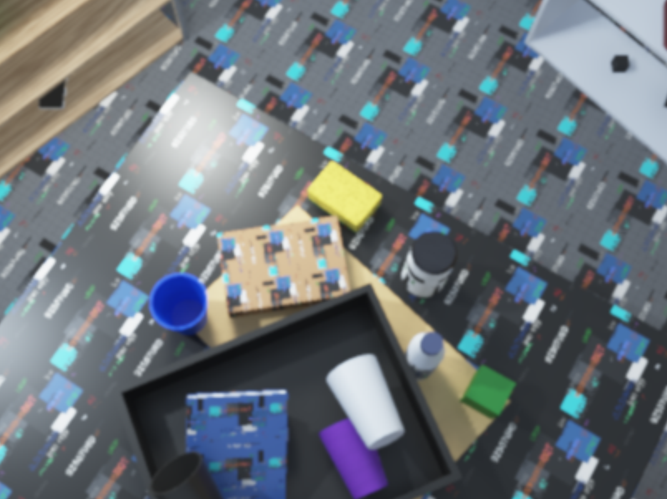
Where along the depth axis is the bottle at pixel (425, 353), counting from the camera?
roughly 102.3 centimeters
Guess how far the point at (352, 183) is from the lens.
roughly 122.1 centimeters
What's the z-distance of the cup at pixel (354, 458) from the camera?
roughly 104.7 centimeters
